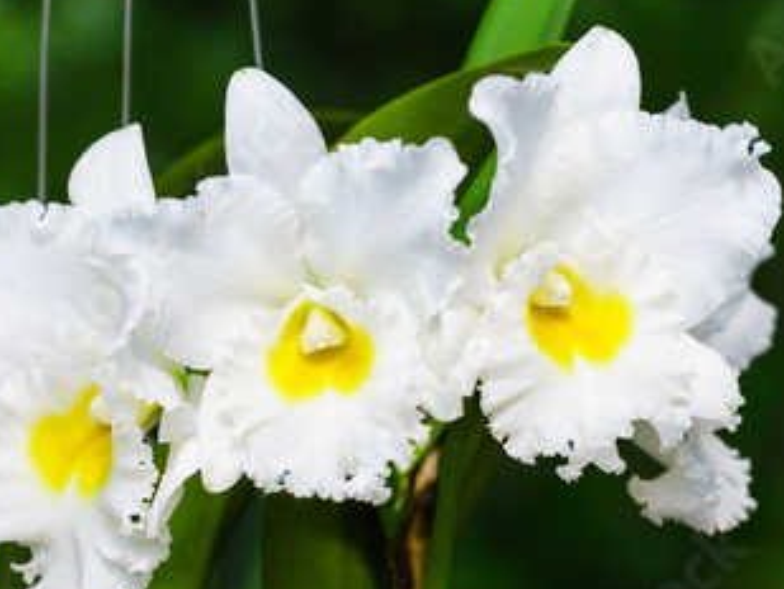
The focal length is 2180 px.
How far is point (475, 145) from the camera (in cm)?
68.9
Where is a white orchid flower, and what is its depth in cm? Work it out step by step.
Pixel: (610, 262)
Edges: (605, 465), (615, 39)
Span in pixels = sqrt((615 - 605)^2 + (465 - 39)^2) = 426 px
Actual span: about 12.5 cm
Distance = focal length * actual span / span in pixels = 2180 * 12.5 / 426 = 64.0 cm
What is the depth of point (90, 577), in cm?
64.7
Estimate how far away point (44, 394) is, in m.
0.645
